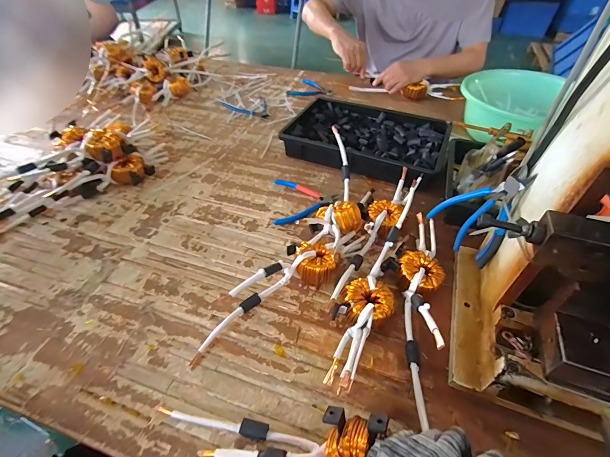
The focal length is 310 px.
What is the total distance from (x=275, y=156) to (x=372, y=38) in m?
0.807

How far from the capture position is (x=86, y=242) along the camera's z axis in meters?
0.574

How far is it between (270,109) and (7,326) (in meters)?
0.809

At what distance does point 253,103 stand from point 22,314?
80.7 cm

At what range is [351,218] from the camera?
21.25 inches

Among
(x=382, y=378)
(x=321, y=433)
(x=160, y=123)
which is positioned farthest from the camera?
(x=160, y=123)

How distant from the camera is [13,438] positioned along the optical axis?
1.003 meters

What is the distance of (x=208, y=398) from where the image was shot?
389 millimetres

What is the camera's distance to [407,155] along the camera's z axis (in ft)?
2.346

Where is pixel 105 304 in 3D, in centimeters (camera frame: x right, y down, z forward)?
(-30.9, 11.7, 48.1)

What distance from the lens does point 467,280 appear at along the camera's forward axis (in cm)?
49.8

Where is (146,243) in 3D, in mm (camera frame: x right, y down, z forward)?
(-291, 28, 573)

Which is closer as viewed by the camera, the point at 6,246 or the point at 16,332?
the point at 16,332

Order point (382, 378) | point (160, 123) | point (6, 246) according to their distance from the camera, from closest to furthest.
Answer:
point (382, 378) → point (6, 246) → point (160, 123)

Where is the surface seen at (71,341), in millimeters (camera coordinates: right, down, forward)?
(-328, 159, 437)

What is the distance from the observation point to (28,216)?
608 mm

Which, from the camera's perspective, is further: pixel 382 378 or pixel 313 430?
pixel 382 378

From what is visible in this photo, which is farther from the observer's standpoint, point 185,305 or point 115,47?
point 115,47

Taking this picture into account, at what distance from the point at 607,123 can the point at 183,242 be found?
1.917ft

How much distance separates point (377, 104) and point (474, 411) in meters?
0.894

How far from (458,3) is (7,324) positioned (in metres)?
1.442

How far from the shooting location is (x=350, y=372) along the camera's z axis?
380mm

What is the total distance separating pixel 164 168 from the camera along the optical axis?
747 millimetres
